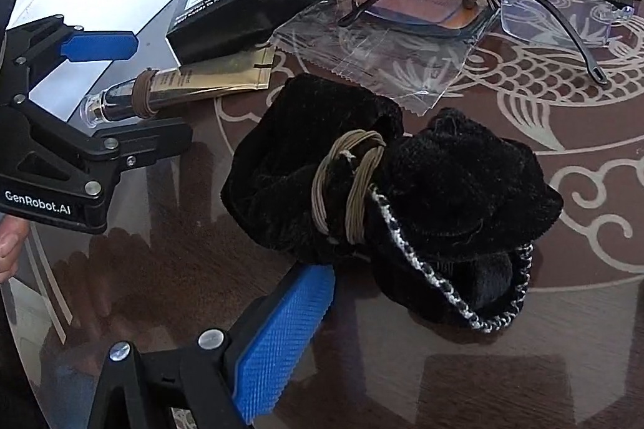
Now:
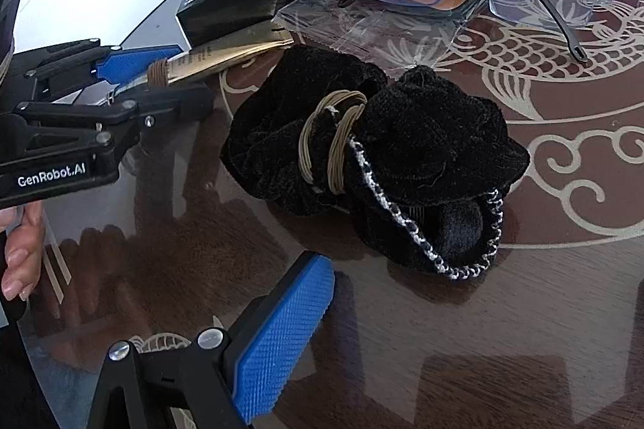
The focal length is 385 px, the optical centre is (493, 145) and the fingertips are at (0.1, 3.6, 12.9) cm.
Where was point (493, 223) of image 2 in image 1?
[522, 268]
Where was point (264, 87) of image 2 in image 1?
[265, 120]
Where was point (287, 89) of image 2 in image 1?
[294, 127]
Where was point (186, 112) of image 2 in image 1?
[165, 150]
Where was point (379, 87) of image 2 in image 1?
[395, 125]
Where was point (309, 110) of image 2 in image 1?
[321, 153]
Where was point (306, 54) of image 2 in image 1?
[312, 87]
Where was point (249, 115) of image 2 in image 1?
[250, 153]
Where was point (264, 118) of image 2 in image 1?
[267, 156]
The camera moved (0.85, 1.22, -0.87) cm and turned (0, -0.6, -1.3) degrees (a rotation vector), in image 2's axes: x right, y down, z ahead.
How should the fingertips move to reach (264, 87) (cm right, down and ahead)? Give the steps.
Match in image 1: (265, 120)
Lens distortion: too large to triangulate
Depth by eye ≈ 12.2 cm
Right of the camera ≈ -8.4 cm
Down from the camera ≈ -2.1 cm
From the fingertips = (right, down, depth) − fingertips = (-8.4, -2.1, 12.2) − (0.1, 3.6, 12.9) = (-8.5, -5.7, -0.7) cm
Between the fingers? no
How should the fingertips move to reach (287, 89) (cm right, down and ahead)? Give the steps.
Match in image 1: (294, 127)
Lens distortion: too large to triangulate
Depth by eye ≈ 11.4 cm
Right of the camera ≈ -6.8 cm
Down from the camera ≈ -1.9 cm
From the fingertips = (right, down, depth) − fingertips = (-6.8, -1.9, 11.4) − (0.1, 3.6, 12.9) = (-6.9, -5.5, -1.5) cm
Between the fingers? no
